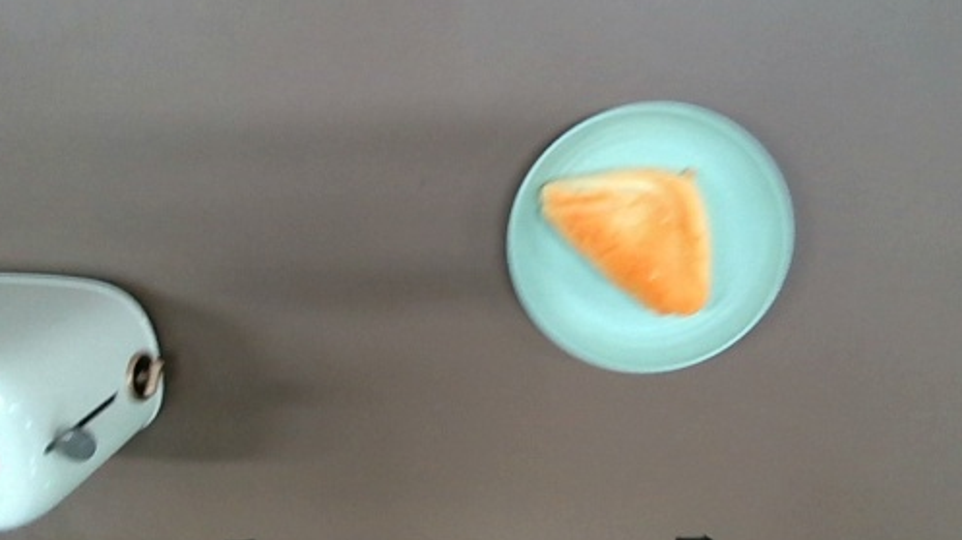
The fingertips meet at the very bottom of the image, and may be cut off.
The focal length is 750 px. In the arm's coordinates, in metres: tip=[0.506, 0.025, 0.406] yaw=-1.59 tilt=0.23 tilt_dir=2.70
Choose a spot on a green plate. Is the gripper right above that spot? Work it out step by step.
Green plate: at (571, 302)
Spot straight below the gripper: (562, 169)
Gap right in the image ≈ 0.008 m
Gap up in the image ≈ -0.101 m
Image right, in the arm's axes = (cos(yaw), sin(yaw)) = (cos(-1.59), sin(-1.59)) = (-0.019, -1.000)
Image up, in the arm's axes = (-sin(yaw), cos(yaw)) = (1.000, -0.019)
Move = gap right · image right + gap up · image up = 0.008 · (-0.019, -1.000) + (-0.101) · (1.000, -0.019) = (-0.101, -0.006) m
Goal = tip + move = (0.506, 0.025) + (-0.101, -0.006) = (0.405, 0.019) m
Distance to move = √((-0.101)² + (-0.006)²) = 0.101 m
Lined up (within 0.02 m)? 0.101 ≥ 0.02, so no
